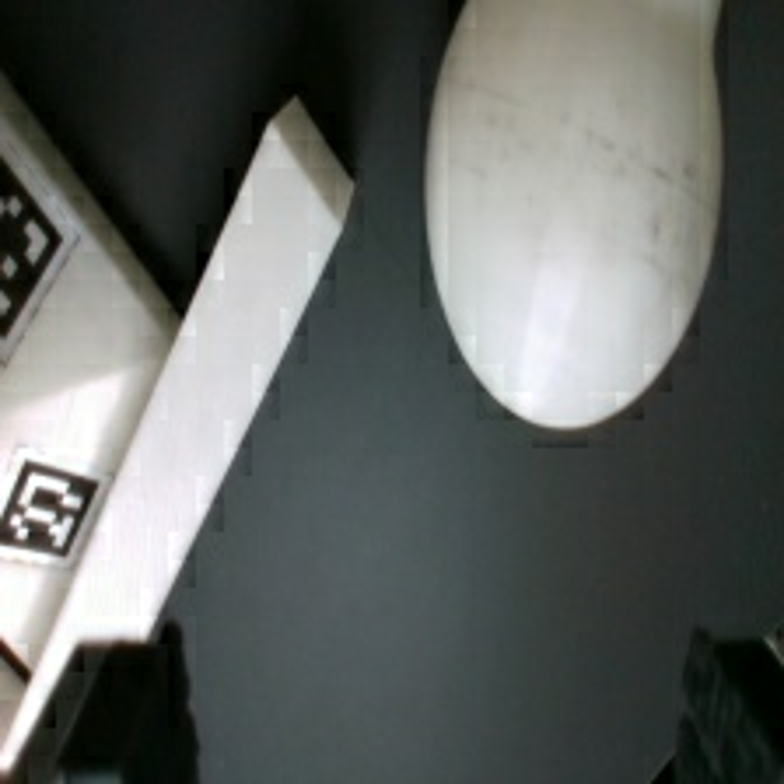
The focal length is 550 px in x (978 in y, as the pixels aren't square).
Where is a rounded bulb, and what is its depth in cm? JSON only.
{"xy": [561, 211], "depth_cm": 9.3}
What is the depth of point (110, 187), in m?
0.15
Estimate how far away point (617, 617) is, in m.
0.18
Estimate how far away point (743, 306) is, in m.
0.16
